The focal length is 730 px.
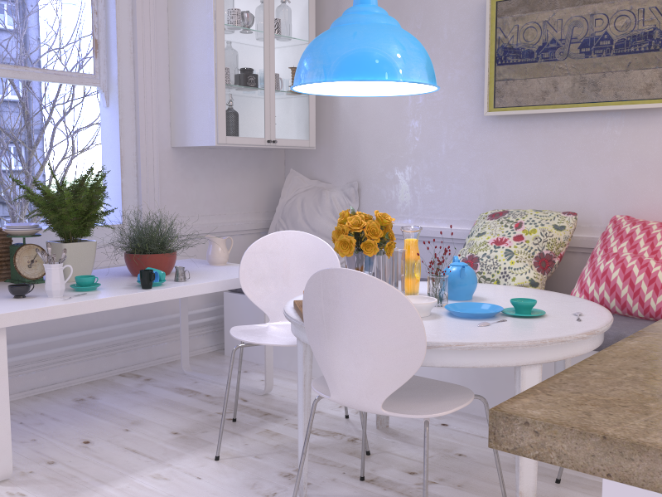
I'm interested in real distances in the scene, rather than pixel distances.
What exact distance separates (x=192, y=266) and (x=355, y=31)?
163 cm

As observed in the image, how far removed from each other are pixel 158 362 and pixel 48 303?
1556 millimetres

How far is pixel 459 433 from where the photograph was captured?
3.10 meters

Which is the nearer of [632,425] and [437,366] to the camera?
[632,425]

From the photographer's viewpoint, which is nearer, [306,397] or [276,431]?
[306,397]

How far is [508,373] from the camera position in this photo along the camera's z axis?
3.20 m

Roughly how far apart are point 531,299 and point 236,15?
2.46m

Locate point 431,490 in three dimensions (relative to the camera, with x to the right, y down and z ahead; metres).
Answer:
(0.35, 0.84, 2.55)

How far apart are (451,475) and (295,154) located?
276cm

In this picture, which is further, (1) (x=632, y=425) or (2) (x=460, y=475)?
(2) (x=460, y=475)

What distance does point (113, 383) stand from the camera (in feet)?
12.6

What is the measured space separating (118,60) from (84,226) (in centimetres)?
118

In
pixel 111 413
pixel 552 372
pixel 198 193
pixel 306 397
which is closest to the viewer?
pixel 306 397

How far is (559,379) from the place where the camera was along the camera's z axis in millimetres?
942

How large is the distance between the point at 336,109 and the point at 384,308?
2895mm

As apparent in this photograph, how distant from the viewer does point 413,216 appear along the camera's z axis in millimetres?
4347

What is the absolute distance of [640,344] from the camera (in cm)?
113

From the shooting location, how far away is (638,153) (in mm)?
3484

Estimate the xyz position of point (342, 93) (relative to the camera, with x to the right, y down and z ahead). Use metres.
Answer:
(0.05, -0.64, 3.05)

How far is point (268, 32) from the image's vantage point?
425 cm

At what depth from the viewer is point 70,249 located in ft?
10.4

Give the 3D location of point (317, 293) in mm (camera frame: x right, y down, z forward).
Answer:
(-38, 128, 2103)

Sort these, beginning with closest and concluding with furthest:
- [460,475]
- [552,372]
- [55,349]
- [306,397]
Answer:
[306,397] → [460,475] → [552,372] → [55,349]
